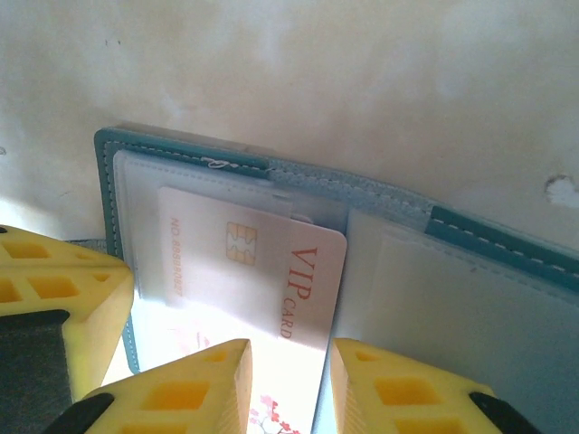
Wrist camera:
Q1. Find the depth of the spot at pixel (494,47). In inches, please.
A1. 2.6

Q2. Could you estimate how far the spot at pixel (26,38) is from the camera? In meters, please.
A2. 0.109

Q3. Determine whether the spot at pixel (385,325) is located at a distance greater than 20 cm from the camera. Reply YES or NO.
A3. NO

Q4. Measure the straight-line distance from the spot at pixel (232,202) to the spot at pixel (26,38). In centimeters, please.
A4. 8.5

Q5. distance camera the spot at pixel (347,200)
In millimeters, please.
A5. 85

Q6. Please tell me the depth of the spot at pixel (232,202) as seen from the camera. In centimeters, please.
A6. 9.5

